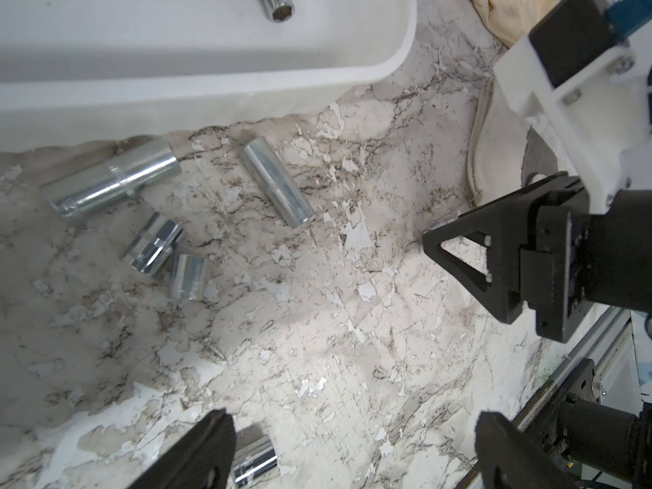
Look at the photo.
quick q: the point at [403, 339] under 510 mm from the cam? Answer: Yep
So how far away from us is the point at [353, 302] in this picture, in millimetres? Number only. Answer: 202
Could you estimate how far the point at [445, 351] is from the camera, in millimetres? Number only. Answer: 243
